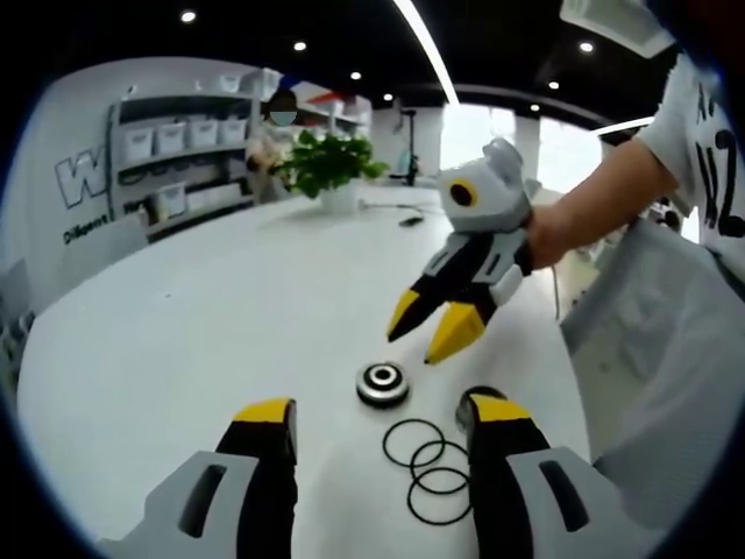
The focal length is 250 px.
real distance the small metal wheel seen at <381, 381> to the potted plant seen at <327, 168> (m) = 0.74
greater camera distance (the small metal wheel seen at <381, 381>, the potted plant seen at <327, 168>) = potted plant
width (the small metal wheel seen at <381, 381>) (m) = 0.04
